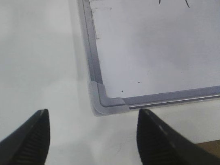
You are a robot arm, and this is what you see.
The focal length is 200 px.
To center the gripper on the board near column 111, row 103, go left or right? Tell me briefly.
Should be right.
